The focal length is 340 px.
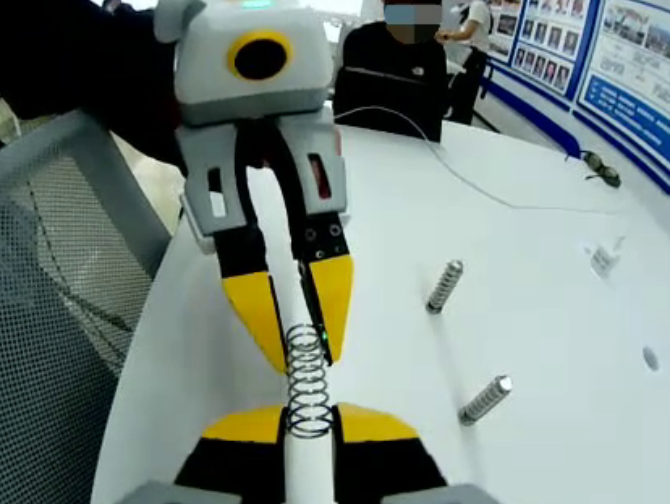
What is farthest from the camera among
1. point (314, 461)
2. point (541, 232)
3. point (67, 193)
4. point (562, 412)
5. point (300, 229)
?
point (541, 232)

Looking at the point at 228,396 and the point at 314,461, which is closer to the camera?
the point at 314,461

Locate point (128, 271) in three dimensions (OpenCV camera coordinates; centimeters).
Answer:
(-19.6, 1.9, 28.2)

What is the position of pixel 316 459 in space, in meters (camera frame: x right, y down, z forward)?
(-0.010, 0.135, 0.193)

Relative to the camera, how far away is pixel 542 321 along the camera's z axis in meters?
0.318

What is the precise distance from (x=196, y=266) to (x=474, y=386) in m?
0.269

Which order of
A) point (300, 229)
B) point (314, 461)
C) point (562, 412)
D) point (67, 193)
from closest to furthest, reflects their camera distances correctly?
point (300, 229), point (314, 461), point (67, 193), point (562, 412)

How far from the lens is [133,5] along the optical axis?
10.111 ft

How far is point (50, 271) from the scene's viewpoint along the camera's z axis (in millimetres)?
192

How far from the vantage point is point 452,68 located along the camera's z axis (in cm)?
191.6

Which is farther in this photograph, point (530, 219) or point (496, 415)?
point (530, 219)

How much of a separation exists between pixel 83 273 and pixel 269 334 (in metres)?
0.199

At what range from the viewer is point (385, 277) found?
13.08 inches

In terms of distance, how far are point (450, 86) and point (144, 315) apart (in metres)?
2.365

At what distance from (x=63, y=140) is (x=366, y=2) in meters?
4.608

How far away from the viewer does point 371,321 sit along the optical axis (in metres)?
0.289

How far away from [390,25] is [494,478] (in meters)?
1.132

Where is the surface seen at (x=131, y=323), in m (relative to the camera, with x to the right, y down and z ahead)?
(-0.186, 0.067, 0.270)

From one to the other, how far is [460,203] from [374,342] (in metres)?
0.288

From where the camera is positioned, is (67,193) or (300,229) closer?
(300,229)

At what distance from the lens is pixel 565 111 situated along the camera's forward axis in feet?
7.313

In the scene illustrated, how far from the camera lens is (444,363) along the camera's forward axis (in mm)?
265

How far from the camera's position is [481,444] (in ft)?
0.697
